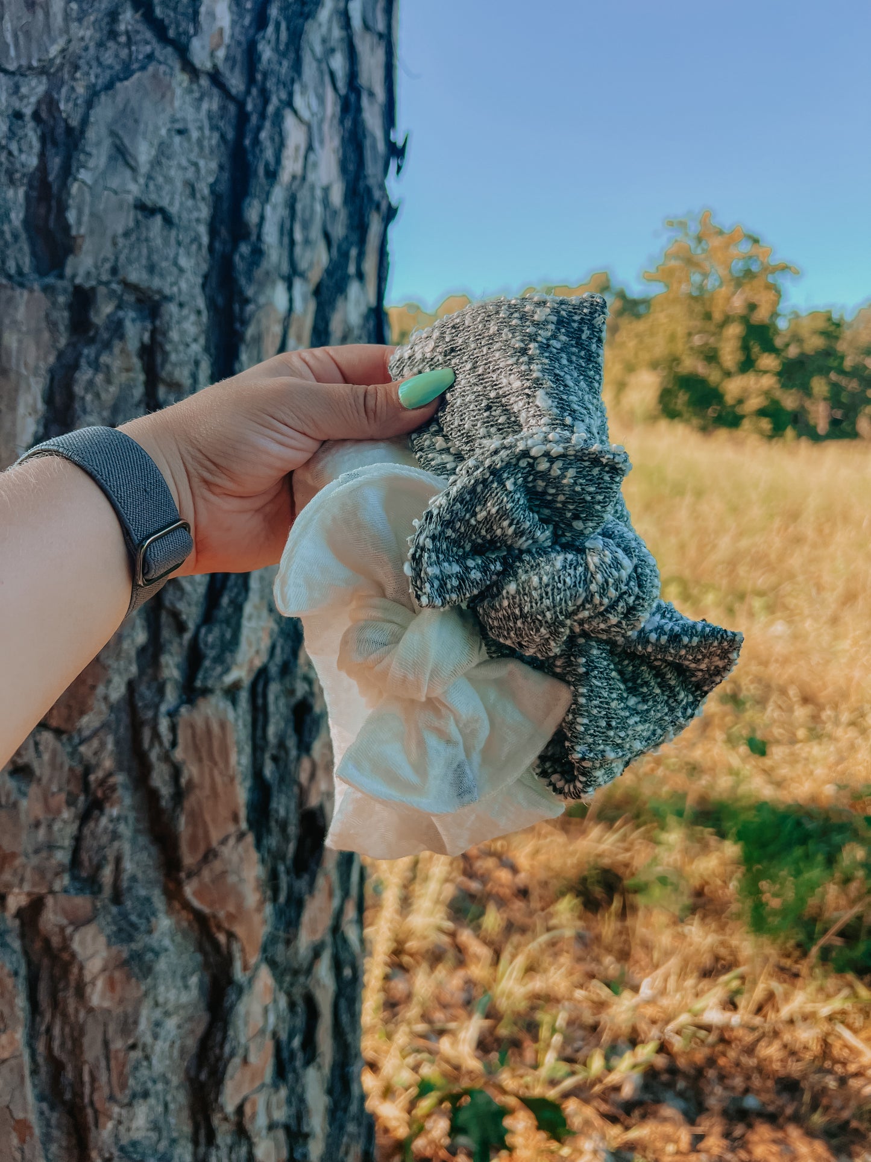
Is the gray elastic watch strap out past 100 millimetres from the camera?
Yes.
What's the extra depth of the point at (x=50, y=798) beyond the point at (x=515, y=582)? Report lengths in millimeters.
Roughly 128 millimetres farther from the camera.
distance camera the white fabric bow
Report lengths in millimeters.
Looks like 259 millimetres.
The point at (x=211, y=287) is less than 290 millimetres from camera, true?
No.
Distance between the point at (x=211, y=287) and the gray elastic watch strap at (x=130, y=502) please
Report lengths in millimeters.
Looks like 156 millimetres.
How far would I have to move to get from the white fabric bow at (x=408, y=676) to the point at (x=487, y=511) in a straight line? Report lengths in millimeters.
roughly 61 millimetres
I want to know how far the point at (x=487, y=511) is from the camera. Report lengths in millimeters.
About 237 millimetres.
